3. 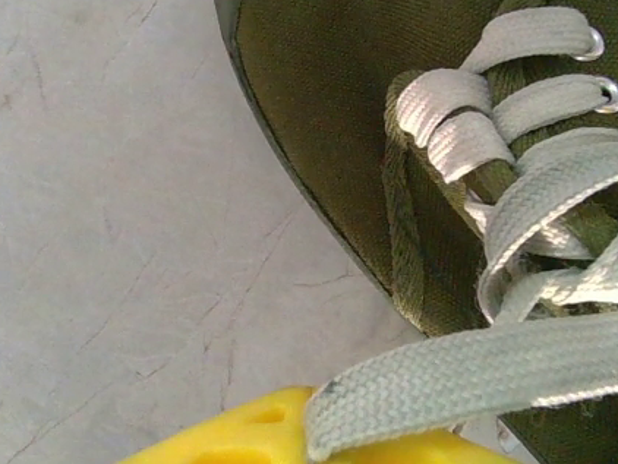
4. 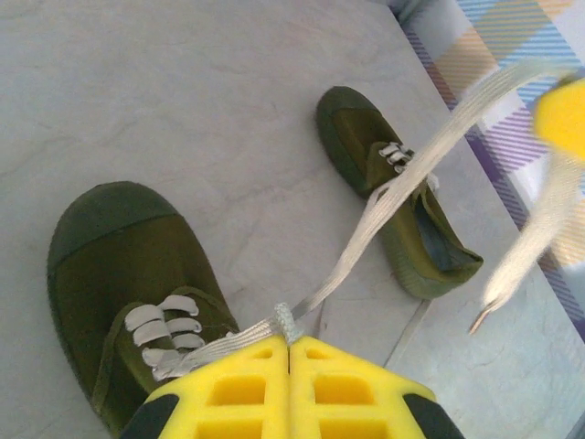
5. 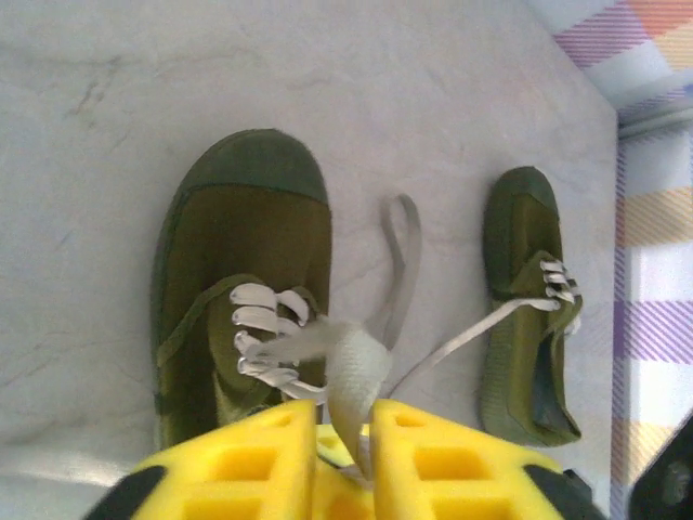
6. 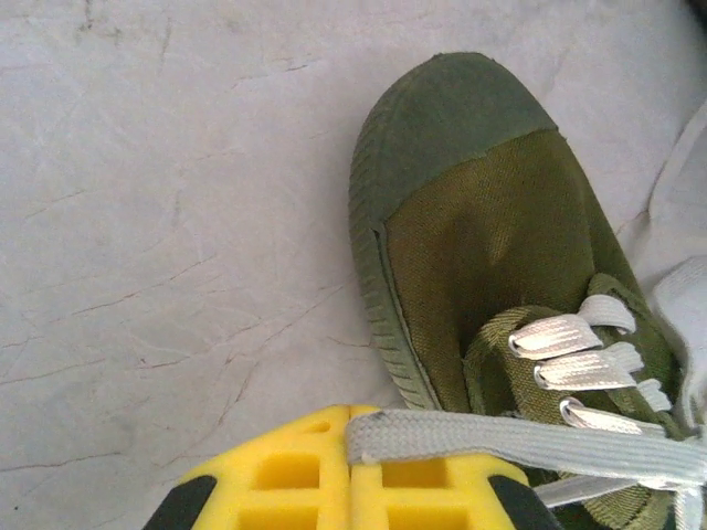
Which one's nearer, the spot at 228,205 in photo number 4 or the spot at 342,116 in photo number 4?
spot at 228,205 in photo number 4
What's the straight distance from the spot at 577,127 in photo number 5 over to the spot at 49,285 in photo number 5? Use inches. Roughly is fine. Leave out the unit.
25
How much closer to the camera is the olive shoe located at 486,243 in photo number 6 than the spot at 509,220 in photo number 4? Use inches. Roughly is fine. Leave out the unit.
16
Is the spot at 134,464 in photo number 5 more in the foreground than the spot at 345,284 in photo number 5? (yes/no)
yes
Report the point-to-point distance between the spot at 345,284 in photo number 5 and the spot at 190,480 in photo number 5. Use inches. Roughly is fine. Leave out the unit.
10
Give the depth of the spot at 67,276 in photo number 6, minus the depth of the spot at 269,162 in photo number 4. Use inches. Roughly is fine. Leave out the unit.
-10
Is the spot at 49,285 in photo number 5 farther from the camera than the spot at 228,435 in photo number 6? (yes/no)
yes
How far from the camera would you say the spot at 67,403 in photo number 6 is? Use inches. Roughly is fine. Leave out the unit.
5
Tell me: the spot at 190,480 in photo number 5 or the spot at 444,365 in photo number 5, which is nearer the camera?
spot at 190,480 in photo number 5
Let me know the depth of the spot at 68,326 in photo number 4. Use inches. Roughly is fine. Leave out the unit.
8
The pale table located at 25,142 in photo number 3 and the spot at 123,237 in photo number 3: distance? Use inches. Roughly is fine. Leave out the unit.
2
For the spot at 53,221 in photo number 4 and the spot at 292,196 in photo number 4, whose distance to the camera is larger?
spot at 292,196 in photo number 4
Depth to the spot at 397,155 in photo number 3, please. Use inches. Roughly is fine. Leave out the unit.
5
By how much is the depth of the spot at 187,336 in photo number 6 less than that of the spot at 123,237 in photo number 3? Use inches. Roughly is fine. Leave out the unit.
2
